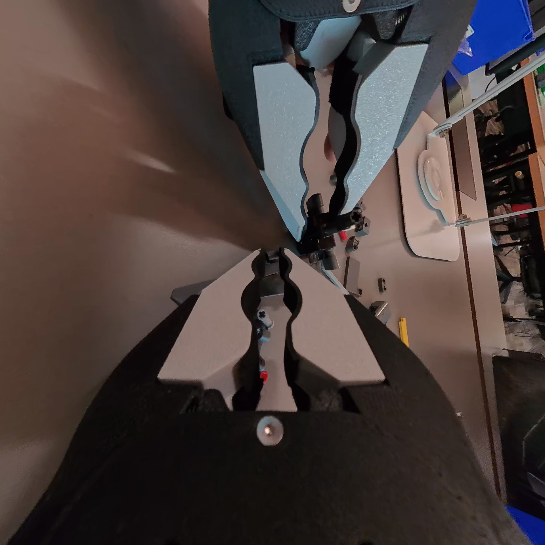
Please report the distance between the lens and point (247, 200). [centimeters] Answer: 15.9 cm
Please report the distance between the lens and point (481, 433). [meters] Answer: 0.338 m
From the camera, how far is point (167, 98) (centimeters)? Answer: 13.6 cm
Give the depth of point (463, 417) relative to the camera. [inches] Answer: 12.3 in
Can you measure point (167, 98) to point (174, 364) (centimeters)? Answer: 15.1 cm
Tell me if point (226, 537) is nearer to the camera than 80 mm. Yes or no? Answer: yes
